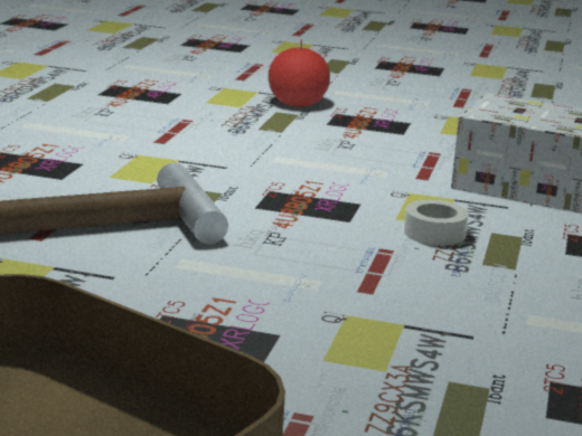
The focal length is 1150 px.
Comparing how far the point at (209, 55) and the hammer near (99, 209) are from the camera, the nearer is the hammer near (99, 209).
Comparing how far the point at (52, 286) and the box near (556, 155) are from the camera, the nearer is the point at (52, 286).
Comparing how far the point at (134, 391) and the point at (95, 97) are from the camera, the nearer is the point at (134, 391).
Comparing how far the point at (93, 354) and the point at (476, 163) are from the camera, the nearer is the point at (93, 354).
